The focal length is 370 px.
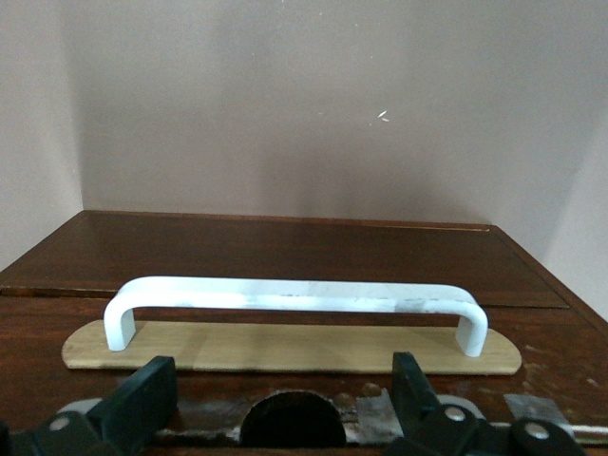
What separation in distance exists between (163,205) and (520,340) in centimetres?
26.5

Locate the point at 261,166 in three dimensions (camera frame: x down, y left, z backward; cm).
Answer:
(-5.1, 3.6, -28.9)

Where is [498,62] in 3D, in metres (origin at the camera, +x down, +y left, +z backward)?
(-0.122, -0.137, -0.261)

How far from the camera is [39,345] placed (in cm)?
16.5

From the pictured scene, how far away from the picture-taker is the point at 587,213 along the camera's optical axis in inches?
12.50

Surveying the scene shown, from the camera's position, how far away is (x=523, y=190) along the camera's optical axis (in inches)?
12.06

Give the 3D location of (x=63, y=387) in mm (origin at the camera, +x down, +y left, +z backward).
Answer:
(62, 98, -146)

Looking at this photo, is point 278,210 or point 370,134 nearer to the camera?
point 370,134

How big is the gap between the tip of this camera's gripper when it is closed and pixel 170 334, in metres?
0.055

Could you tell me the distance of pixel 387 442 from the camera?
0.130 m

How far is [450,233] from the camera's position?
0.976 ft

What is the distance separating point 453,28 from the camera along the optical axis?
25.0cm

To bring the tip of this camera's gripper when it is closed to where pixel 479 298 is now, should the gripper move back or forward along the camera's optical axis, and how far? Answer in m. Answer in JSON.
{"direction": "forward", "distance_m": 0.051}

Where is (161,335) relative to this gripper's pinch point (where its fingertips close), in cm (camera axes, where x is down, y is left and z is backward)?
(-1.4, 5.7, -0.5)

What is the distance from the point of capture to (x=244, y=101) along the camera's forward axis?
267 millimetres

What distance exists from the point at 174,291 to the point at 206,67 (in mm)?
176

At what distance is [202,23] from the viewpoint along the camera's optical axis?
0.801ft

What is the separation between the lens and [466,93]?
270 mm

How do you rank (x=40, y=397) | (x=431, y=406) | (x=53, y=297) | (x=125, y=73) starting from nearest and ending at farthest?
(x=431, y=406)
(x=40, y=397)
(x=53, y=297)
(x=125, y=73)

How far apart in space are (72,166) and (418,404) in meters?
0.294

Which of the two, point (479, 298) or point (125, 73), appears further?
point (125, 73)

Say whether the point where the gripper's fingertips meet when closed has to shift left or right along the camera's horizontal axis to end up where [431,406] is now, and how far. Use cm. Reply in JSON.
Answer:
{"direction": "right", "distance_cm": 4.9}

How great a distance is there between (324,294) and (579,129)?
0.872 feet

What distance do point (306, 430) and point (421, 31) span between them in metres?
0.253

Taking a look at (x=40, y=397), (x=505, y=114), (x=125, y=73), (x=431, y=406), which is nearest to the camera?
(x=431, y=406)

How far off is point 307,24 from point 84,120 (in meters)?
0.176
